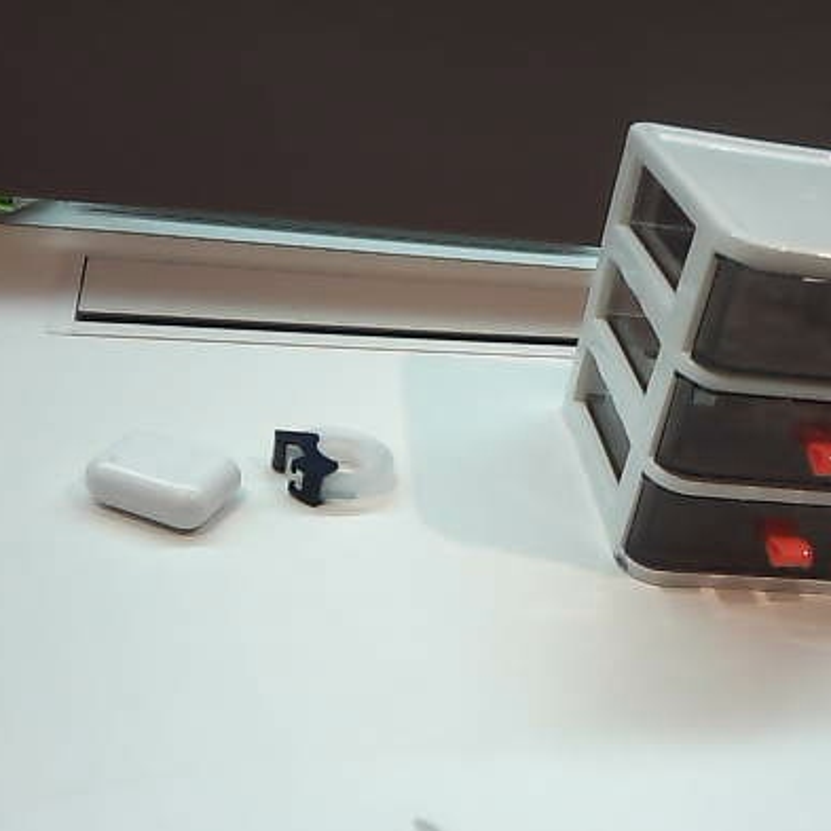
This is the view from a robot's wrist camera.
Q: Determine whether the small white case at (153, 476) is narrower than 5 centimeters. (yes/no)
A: yes
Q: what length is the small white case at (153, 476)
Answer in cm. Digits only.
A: 5.3
